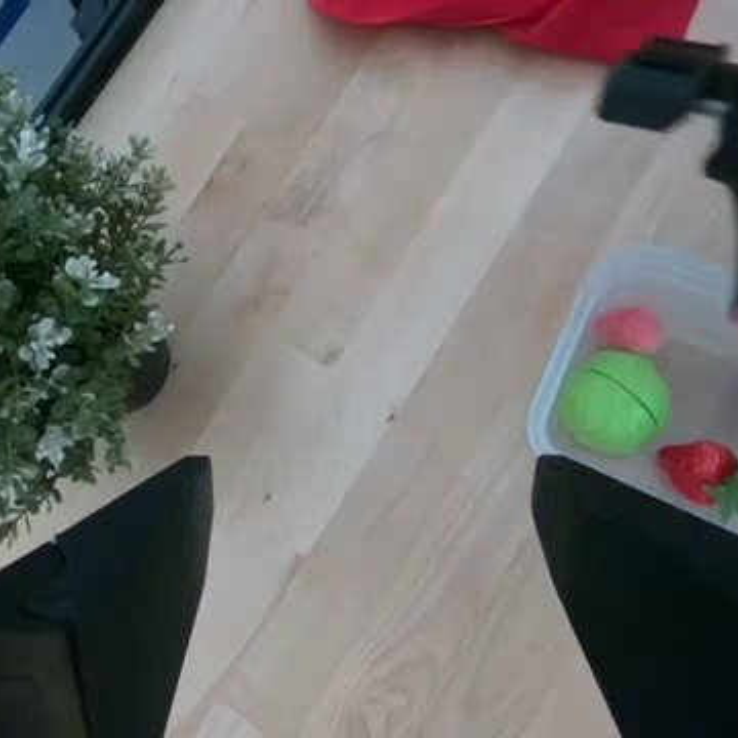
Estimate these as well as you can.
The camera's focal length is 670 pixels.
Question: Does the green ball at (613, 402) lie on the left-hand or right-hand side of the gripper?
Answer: right

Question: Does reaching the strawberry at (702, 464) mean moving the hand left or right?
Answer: right

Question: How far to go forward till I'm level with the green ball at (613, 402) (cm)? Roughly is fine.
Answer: 20 cm

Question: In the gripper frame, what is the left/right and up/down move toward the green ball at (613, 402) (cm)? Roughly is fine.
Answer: 13 cm right, 7 cm down

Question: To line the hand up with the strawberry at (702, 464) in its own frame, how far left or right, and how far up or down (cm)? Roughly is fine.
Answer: 17 cm right, 9 cm down

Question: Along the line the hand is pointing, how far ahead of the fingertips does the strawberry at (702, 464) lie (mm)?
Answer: 186 mm

